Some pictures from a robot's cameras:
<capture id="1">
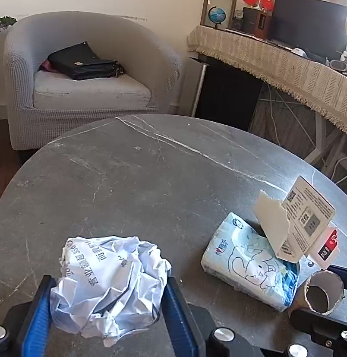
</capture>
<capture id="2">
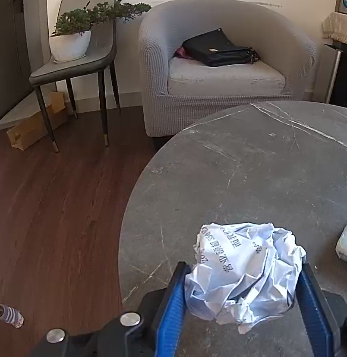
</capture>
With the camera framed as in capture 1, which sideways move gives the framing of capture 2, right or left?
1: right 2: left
2: left
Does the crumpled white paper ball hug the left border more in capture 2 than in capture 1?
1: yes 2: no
2: no
